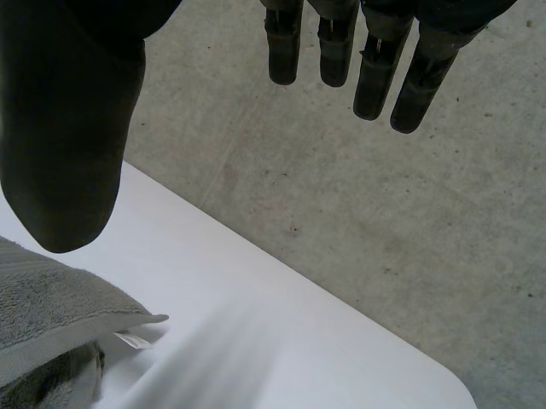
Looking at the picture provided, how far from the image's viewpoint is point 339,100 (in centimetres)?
64.7

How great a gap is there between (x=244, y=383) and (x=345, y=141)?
46.3 cm

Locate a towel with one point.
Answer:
(51, 314)

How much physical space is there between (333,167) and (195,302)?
1.225 ft

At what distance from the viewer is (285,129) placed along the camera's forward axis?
0.68m

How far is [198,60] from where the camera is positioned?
0.71 meters

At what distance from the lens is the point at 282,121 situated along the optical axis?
0.68 metres

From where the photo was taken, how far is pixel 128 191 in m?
0.65

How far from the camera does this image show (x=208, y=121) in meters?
0.72

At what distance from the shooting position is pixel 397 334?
685 millimetres

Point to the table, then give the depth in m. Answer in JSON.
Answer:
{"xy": [299, 342], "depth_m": 0.494}

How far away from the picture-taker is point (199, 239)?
0.62m

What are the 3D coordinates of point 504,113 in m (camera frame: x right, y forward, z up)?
(0.407, 0.577, 0.153)

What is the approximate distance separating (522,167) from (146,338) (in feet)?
2.13

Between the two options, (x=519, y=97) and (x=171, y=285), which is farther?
(x=519, y=97)

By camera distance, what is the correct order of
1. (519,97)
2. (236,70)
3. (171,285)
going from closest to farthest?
(171,285) → (519,97) → (236,70)

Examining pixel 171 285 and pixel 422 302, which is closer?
pixel 171 285

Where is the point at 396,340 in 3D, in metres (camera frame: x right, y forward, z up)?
(0.251, 0.663, -0.276)

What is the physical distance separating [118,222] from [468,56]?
653mm
